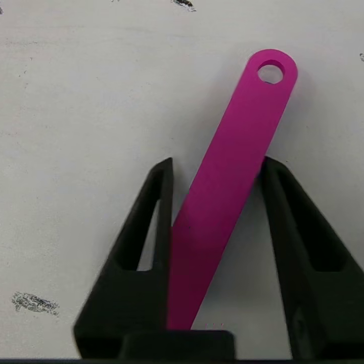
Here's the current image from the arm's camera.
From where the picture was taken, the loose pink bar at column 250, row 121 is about 12.0 centimetres away.
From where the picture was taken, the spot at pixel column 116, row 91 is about 13.6 centimetres away.
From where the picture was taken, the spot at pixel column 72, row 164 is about 13.1 centimetres away.
